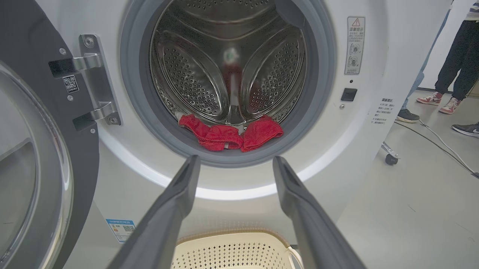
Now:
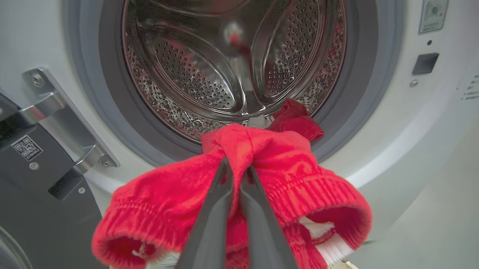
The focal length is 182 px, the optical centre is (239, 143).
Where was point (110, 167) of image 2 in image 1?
[114, 125]
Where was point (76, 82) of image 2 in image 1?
[118, 51]
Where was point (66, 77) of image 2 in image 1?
[112, 45]
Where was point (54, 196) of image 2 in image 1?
[74, 126]
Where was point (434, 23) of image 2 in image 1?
[353, 70]
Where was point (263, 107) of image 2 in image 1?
[244, 121]
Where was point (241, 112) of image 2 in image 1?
[225, 121]
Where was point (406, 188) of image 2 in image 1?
[339, 190]
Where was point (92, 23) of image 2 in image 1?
[146, 17]
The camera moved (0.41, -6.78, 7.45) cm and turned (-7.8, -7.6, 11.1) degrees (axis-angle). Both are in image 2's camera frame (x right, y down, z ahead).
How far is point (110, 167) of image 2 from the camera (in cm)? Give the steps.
Same point in image 1: (114, 125)
Lens distortion: small
Corrected for the turn = (114, 125) rotated by (7.8, 7.6, -11.1) degrees = (142, 123)
Disparity in y = 123 - 167 = -44 px
Pixels from centre = 123 - 143 = -20 px
Depth = (focal length · move down - pixels from centre · move ahead) / disparity = (182 · (-6.78) - (-20) · 7.45) / (-44) = (-1233.96 - (-149)) / (-44) = -1084.96 / (-44) = 24.7 cm
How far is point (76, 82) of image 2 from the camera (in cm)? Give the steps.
Same point in image 1: (118, 51)
Lens distortion: too large to triangulate
Estimated depth ≈ 17.6 cm
